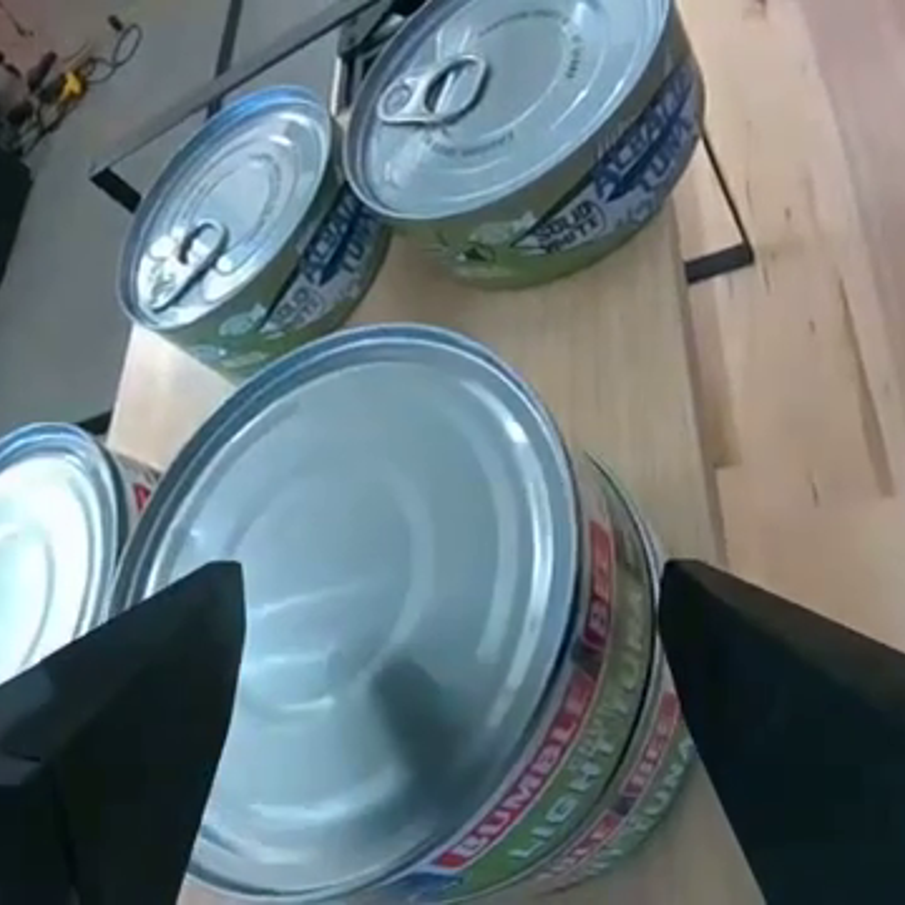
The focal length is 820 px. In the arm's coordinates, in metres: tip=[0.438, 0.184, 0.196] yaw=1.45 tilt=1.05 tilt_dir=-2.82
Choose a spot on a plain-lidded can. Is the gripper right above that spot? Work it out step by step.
Plain-lidded can: pixel (360, 566)
Where the gripper would land: (463, 601)
Gap right in the image ≈ -0.014 m
Gap up in the image ≈ 0.006 m
Image right, in the arm's axes = (cos(yaw), sin(yaw)) = (cos(1.45), sin(1.45)) = (0.121, 0.993)
Image up, in the arm's axes = (-sin(yaw), cos(yaw)) = (-0.993, 0.121)
Move = gap right × image right + gap up × image up = -0.014 × (0.121, 0.993) + 0.006 × (-0.993, 0.121) = (-0.008, -0.013) m
Target = tip + move = (0.438, 0.184) + (-0.008, -0.013) = (0.430, 0.171) m
Length of the move = √((-0.008)² + (-0.013)²) = 0.015 m
Lined up (within 0.02 m)? 0.015 < 0.02, so yes
